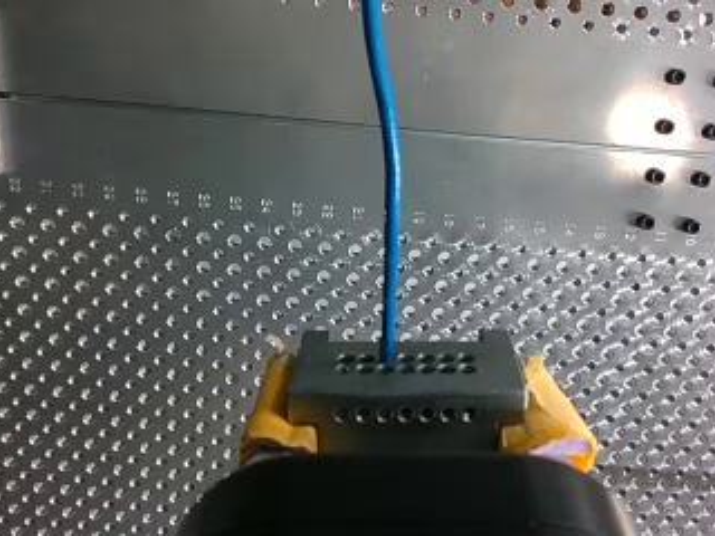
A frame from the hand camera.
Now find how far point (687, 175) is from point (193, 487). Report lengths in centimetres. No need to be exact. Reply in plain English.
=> Between point (193, 487) and point (687, 175), the distance is 41 centimetres.
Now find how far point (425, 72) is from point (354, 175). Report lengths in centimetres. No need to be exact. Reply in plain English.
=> Between point (354, 175) and point (425, 72), the distance is 8 centimetres.
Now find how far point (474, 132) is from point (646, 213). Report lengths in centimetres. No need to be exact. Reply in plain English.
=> Between point (646, 213) and point (474, 132), the distance is 12 centimetres.
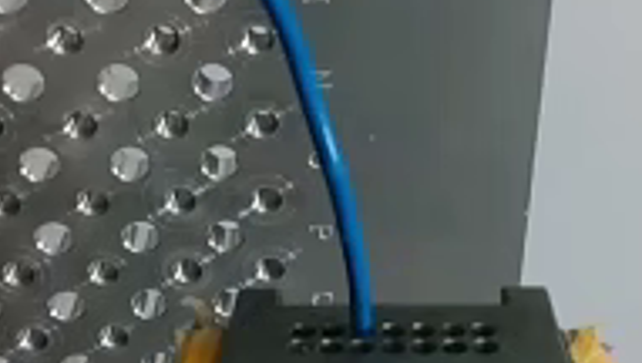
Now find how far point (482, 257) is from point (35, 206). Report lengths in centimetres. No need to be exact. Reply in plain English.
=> Between point (35, 206) and point (482, 257), the distance is 11 centimetres.
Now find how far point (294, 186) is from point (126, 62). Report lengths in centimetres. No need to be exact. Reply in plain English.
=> Between point (126, 62) and point (294, 186), the distance is 5 centimetres.
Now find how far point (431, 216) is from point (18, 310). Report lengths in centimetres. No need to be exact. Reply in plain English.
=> Between point (18, 310) and point (431, 216), the distance is 10 centimetres.
